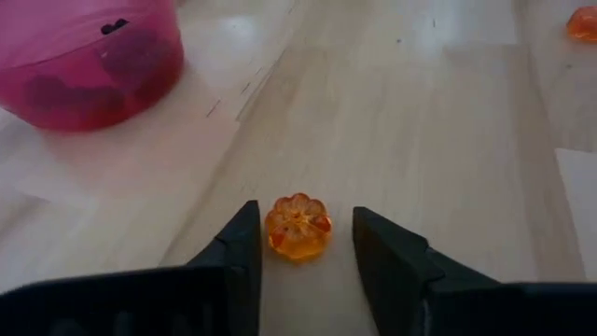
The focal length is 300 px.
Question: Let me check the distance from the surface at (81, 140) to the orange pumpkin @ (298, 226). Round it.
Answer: 14 cm.

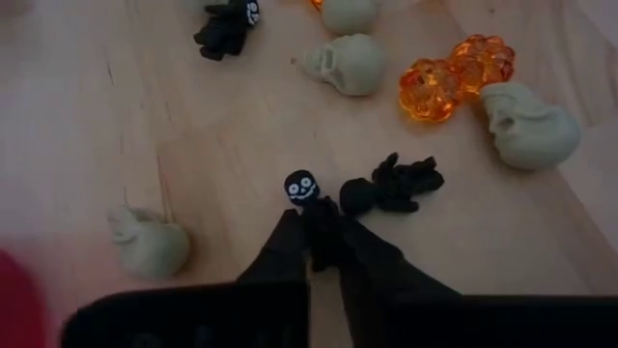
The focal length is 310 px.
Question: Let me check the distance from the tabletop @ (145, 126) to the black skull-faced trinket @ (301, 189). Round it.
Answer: 8 cm.

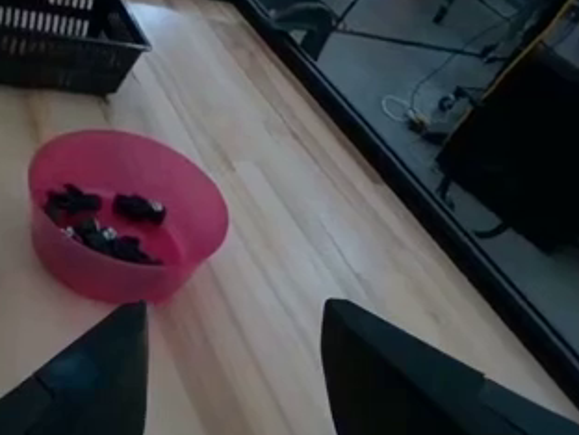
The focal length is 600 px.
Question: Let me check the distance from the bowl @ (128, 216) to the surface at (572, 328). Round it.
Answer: 206 cm.

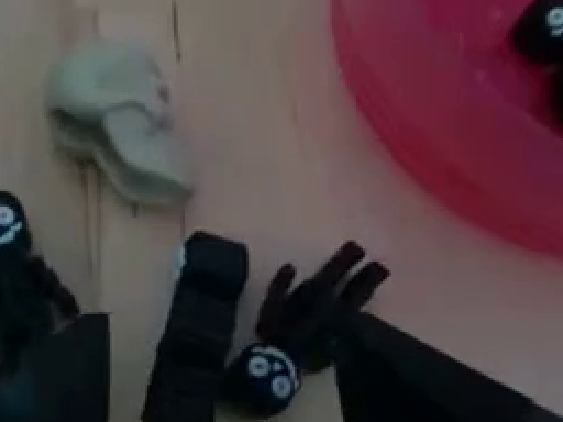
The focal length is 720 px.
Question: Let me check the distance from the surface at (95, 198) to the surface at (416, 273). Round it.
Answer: 6 cm.

